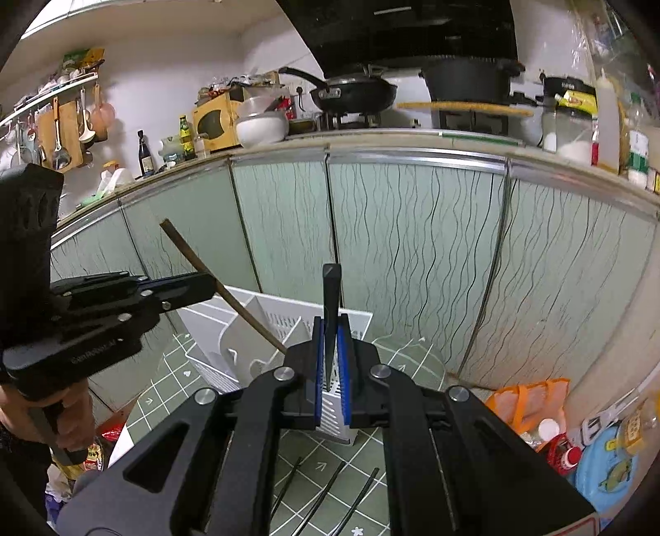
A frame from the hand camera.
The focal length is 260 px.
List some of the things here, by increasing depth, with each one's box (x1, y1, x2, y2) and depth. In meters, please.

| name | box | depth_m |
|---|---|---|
| white plastic utensil rack | [177, 287, 372, 443] | 0.237 |
| black cooking pot | [420, 56, 525, 105] | 0.513 |
| black cooking pot | [278, 67, 397, 115] | 0.679 |
| white bowl | [236, 111, 289, 148] | 0.718 |
| dark glass bottle | [138, 130, 155, 177] | 0.971 |
| dark glass bottle | [180, 115, 197, 161] | 1.091 |

